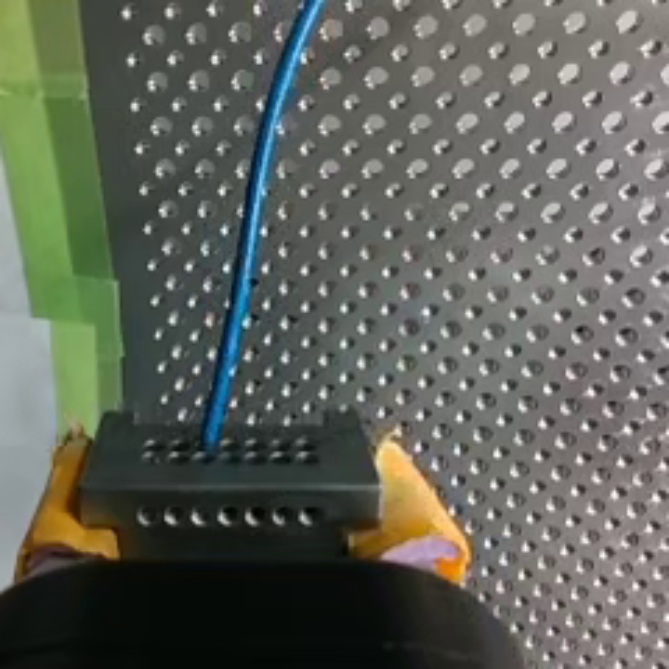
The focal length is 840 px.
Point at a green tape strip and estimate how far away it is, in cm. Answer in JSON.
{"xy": [32, 43], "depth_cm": 39.3}
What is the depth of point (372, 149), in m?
0.385
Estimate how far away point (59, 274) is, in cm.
44.7
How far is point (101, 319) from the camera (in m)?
0.455
